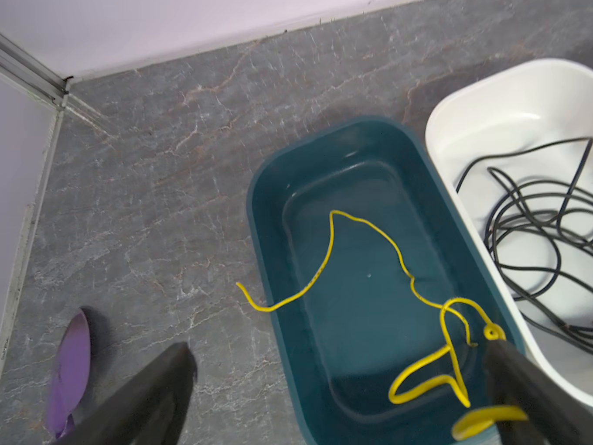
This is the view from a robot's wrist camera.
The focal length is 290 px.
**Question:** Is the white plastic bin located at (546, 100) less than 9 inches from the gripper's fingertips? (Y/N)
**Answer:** N

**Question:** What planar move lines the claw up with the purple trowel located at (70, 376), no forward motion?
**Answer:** left 9.7 inches and down 7.1 inches

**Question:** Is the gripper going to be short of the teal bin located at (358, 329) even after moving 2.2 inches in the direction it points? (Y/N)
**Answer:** Y

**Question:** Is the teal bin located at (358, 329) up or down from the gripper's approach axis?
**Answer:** down

